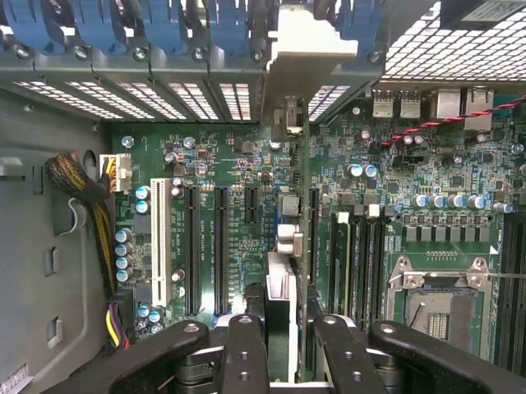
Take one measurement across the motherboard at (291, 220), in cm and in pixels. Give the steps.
True span ~ 27.7 cm
Edge pixels: (115, 209), (504, 234)
Span in the image = sqrt((504 - 115)**2 + (234 - 209)**2) = 390 px
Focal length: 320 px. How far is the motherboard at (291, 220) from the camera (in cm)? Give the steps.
Distance = focal length * true span / span in the image = 320 * 27.7 / 390 = 22.7 cm
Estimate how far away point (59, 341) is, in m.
0.174
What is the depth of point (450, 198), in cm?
22.5
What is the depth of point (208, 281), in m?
0.229
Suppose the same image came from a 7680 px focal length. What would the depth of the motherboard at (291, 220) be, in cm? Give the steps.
Distance = focal length * true span / span in the image = 7680 * 27.7 / 390 = 545.5 cm
